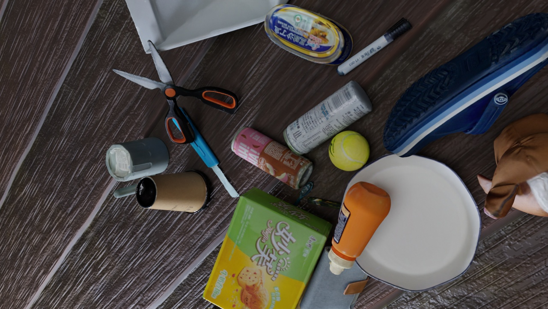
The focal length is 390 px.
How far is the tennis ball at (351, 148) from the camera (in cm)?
63.6
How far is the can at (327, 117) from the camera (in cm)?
64.9
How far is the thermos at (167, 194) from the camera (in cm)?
78.6
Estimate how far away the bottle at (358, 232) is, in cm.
59.2
